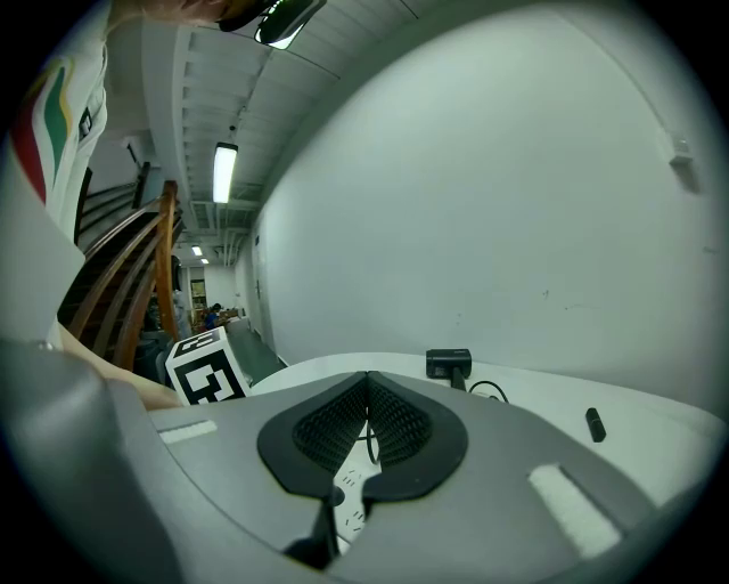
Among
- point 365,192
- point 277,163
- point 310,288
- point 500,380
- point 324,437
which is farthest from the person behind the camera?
point 277,163

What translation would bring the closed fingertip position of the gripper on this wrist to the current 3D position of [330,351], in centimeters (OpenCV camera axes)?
(-21.1, 35.9, 93.5)

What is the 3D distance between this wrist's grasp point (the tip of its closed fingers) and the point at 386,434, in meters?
0.045

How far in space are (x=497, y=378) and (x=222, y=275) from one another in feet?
19.048

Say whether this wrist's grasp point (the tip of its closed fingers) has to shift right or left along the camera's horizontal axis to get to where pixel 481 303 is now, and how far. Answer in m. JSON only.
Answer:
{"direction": "right", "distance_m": 0.335}

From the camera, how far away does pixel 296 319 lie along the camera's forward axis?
55.93 inches

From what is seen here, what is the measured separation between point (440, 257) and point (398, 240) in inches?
6.96

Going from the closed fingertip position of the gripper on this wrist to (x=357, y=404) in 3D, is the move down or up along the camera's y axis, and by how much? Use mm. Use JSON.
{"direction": "down", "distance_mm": 19}

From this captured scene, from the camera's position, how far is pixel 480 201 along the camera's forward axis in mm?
402

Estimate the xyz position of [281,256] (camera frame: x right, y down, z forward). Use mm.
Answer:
(-824, -308, 1587)

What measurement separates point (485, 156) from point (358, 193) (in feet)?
1.803

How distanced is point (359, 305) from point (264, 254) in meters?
1.987

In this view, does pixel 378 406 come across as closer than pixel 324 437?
No

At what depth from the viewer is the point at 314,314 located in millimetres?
1147

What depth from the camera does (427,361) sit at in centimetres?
40.7

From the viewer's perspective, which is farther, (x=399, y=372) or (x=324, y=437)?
(x=399, y=372)

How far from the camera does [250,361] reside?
7.034 ft

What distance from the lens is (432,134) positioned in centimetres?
46.0

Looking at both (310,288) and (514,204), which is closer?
(514,204)

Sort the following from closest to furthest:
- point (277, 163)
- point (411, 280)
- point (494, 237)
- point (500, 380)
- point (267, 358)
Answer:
point (500, 380) → point (494, 237) → point (411, 280) → point (277, 163) → point (267, 358)

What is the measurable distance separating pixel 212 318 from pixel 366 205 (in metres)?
4.797

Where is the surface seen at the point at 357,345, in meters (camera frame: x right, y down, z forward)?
(-0.041, 0.293, 0.842)

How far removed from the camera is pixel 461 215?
1.461 feet

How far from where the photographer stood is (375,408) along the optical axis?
9.4 cm

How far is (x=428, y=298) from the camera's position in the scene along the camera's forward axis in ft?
1.805

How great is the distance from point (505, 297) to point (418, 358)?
32.2 centimetres

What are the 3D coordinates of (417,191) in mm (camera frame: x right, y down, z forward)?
(182, -335, 538)
